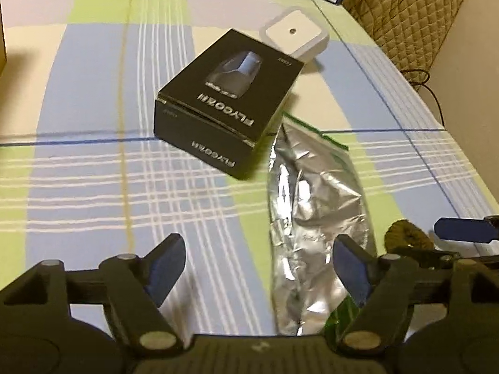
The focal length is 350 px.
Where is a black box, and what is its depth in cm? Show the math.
Position in the image: (218, 107)
Endpoints: (179, 73), (271, 121)
Size in pixels = √((271 - 179)² + (121 - 73)²) = 104 px
Physical size ≈ 7.8 cm
Distance from the camera = focal length · physical size / size in pixels = 350 · 7.8 / 104 = 26.2 cm
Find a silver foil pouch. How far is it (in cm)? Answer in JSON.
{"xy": [317, 202], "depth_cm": 22.6}
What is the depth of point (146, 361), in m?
0.053
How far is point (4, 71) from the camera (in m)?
0.256
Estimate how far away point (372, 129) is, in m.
0.361
